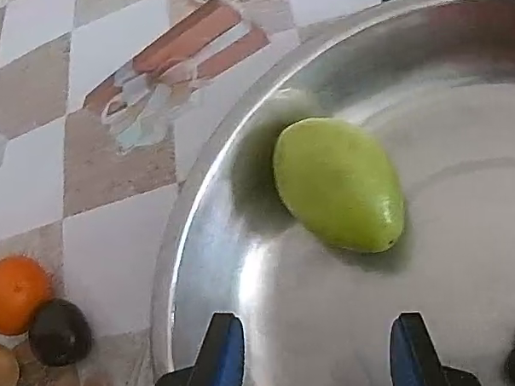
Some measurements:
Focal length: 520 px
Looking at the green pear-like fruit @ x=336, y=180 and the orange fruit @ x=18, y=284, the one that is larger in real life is the green pear-like fruit.
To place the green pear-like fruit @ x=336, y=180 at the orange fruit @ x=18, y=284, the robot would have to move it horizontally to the left in the image.
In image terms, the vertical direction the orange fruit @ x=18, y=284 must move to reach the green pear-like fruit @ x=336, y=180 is up.
